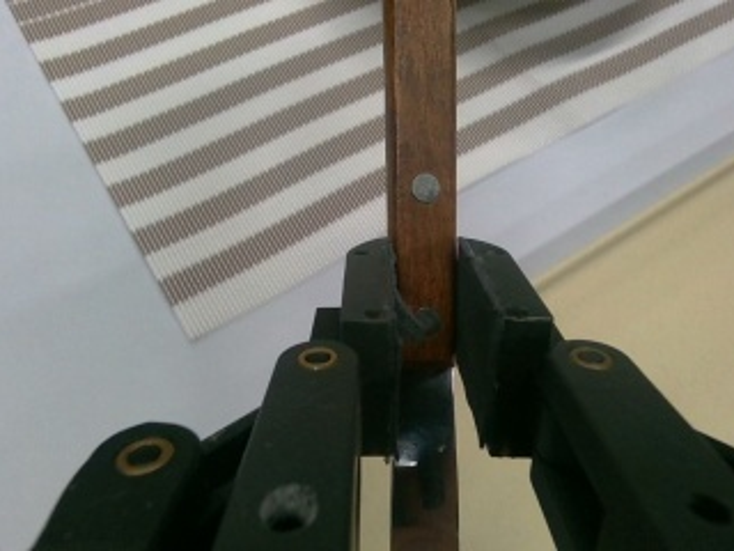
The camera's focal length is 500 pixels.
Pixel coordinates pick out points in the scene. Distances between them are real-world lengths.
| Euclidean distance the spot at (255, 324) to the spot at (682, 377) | 16.7 cm |
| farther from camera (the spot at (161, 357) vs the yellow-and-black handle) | no yellow-and-black handle in this image |
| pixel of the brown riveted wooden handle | (420, 138) |
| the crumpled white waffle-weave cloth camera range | can't see any crumpled white waffle-weave cloth |
